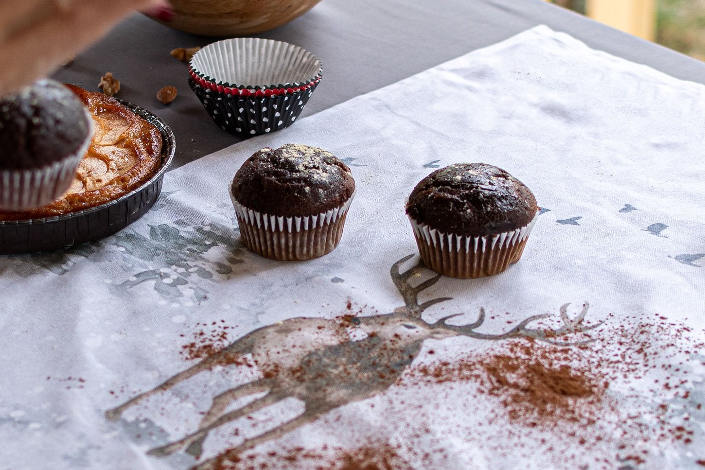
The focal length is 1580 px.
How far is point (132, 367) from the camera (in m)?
0.836
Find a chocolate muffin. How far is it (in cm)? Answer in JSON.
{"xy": [28, 144], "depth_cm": 78.3}
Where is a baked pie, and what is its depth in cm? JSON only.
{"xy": [94, 174], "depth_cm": 93.4}
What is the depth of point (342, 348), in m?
0.848
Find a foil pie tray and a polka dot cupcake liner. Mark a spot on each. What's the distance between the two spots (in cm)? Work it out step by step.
Foil pie tray: pixel (38, 227), depth ≈ 89.3 cm
Polka dot cupcake liner: pixel (254, 83), depth ≈ 103.1 cm
Difference in the image plane ≈ 16.1 cm
Depth difference = 103.1 - 89.3 = 13.8 cm
Straight-line distance = √(difference in the image plane² + depth difference²) = √(16.1² + 13.8²) = 21.2 cm
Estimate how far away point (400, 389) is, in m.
0.821
